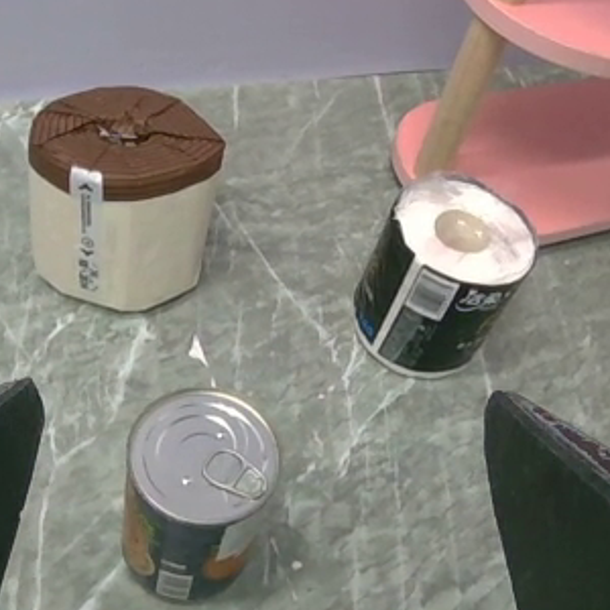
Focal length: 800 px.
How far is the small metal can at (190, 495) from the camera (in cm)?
37.2
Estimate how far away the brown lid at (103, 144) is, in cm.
49.7
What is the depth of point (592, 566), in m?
0.095
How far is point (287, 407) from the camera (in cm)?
53.5
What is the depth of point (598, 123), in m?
0.775
